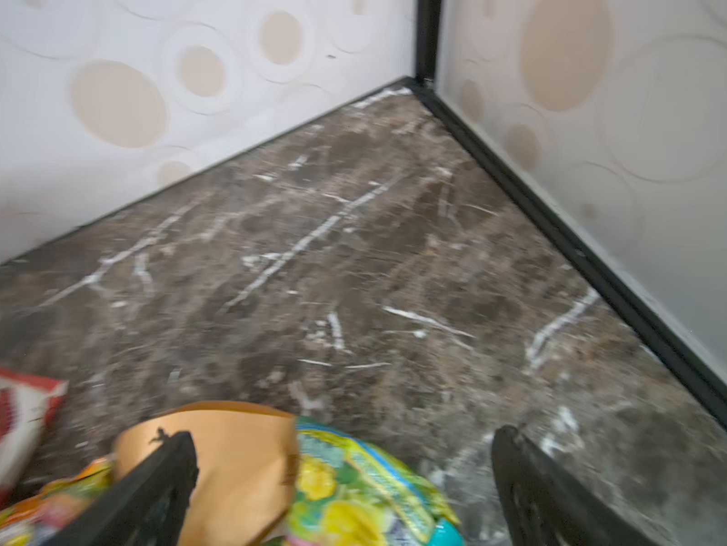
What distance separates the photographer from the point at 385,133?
16.77 inches

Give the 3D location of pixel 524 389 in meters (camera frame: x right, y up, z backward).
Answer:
(0.134, -0.091, -0.265)

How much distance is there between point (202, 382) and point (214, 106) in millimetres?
349

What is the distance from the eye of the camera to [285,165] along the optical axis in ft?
1.385

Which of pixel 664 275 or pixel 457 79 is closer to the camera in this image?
pixel 664 275

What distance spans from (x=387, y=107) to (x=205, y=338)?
1.248 ft

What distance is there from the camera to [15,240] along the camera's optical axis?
1.400 ft

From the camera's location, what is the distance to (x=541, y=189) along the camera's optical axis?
401 millimetres

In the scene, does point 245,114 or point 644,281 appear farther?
point 245,114

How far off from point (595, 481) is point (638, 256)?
20.9cm

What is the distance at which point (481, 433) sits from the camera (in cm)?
25.4

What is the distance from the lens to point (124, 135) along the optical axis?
0.396 meters

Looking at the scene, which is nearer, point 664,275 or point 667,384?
point 667,384

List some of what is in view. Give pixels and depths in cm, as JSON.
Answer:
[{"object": "tan pouch", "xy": [241, 463], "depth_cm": 20.2}]

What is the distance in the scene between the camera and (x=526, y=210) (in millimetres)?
352

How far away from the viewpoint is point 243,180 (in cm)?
41.9

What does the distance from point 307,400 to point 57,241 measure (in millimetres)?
441

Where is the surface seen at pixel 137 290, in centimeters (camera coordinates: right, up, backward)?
(-27.8, -2.0, -35.8)
